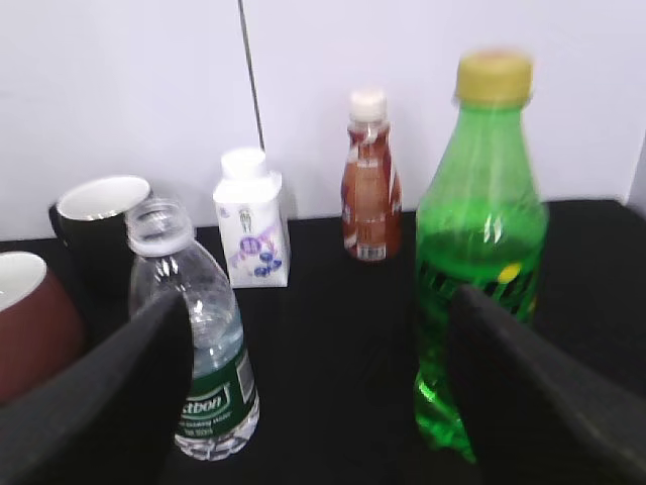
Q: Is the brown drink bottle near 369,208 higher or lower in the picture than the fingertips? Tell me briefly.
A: In the picture, the brown drink bottle near 369,208 appears higher than the fingertips.
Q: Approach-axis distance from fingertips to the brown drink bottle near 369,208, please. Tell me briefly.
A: The brown drink bottle near 369,208: 29.6 cm.
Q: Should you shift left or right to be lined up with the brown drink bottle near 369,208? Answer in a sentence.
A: It's right for the brown drink bottle near 369,208.
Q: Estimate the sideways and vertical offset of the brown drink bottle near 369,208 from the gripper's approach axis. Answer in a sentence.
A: It's 4.8 cm to the right and 9.2 cm down.
